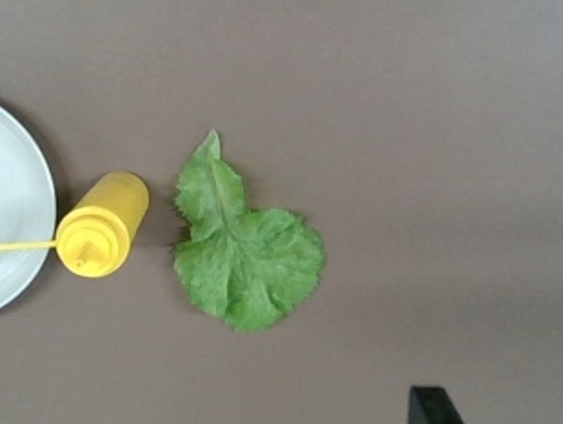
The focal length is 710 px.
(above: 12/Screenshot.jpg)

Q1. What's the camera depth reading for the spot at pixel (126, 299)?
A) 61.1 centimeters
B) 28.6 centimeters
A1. A

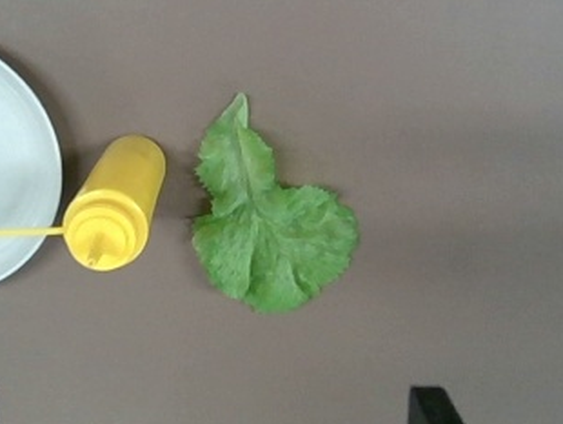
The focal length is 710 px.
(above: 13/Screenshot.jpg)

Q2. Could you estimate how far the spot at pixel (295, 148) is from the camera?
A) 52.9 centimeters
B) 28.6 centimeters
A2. A

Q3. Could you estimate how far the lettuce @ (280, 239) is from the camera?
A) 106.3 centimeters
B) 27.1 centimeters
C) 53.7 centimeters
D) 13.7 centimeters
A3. C

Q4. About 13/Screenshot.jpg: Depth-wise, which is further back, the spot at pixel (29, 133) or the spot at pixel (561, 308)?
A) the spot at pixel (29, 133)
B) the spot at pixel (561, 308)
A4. B

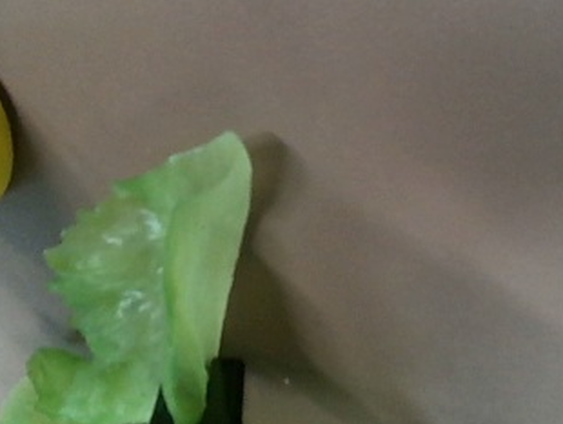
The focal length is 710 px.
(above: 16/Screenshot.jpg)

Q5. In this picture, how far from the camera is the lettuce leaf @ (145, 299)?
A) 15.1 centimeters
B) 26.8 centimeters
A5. A

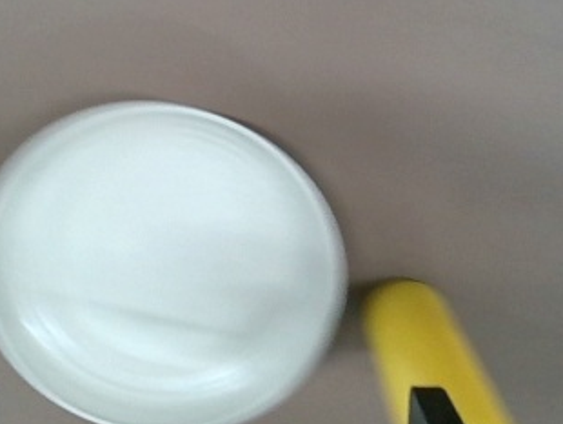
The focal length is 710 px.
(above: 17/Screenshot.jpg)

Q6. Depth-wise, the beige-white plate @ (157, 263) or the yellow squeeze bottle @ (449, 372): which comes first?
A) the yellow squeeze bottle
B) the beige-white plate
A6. A

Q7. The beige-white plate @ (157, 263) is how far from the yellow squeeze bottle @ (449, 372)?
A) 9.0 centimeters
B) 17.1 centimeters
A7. B

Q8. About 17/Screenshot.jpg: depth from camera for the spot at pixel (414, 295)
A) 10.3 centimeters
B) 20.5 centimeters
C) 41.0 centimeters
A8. C

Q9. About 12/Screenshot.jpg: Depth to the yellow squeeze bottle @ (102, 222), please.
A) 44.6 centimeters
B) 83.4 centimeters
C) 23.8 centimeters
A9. A

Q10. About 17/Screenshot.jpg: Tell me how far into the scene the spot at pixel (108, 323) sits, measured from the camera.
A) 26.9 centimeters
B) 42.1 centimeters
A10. B

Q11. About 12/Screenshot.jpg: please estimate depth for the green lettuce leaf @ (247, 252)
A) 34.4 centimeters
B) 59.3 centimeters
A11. B

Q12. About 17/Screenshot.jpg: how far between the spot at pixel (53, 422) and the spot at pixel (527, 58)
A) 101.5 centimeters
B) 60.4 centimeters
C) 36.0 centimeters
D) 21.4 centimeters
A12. C

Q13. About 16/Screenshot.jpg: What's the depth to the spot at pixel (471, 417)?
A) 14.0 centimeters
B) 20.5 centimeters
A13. A

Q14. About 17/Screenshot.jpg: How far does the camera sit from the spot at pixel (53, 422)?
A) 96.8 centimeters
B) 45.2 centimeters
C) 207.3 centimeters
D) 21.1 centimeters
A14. B

